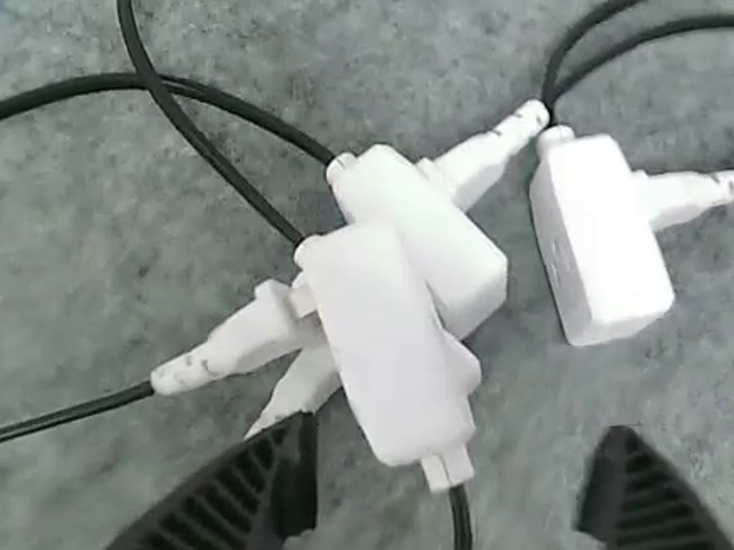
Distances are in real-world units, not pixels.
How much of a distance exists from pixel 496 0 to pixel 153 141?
4.41 inches

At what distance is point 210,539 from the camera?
95 millimetres

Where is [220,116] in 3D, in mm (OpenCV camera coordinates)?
(-44, -47, 230)

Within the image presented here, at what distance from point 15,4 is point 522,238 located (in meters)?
0.174

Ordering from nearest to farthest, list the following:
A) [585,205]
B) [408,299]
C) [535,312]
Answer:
1. [408,299]
2. [585,205]
3. [535,312]

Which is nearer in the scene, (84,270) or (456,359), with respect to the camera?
(456,359)

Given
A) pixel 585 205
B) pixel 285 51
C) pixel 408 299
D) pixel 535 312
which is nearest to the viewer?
pixel 408 299

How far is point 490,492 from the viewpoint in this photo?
195 millimetres

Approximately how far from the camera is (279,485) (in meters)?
0.110

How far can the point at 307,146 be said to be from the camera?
214 mm

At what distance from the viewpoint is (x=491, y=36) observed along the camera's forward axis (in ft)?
0.759

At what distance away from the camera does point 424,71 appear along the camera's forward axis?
23.0 cm

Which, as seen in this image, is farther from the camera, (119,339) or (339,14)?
(339,14)

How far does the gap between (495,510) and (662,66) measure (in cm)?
13.8

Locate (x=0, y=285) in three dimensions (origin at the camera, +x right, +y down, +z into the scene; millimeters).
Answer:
(-104, 3, 220)

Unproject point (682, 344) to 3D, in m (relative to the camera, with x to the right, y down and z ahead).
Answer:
(0.085, 0.019, 0.202)

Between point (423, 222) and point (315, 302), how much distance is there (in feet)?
0.120

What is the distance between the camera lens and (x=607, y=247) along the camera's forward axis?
182 millimetres

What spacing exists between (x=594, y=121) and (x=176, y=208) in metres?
0.124

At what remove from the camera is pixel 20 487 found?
0.668 ft

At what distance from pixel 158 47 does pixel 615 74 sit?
0.453ft

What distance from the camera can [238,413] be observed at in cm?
20.5

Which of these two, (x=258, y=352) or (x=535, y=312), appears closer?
(x=258, y=352)
